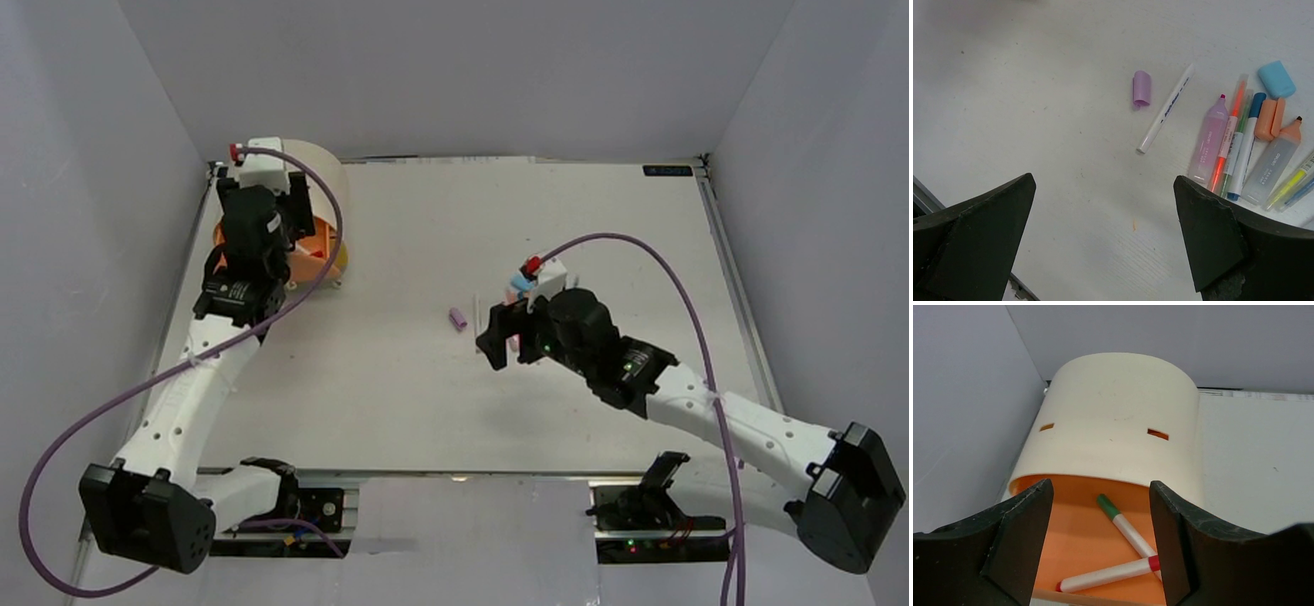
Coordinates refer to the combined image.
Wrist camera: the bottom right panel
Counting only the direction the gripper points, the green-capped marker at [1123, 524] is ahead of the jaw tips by 2.3 cm.
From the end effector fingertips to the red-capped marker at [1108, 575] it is 11.5 cm.
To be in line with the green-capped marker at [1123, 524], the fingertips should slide 2.0 cm to the right.
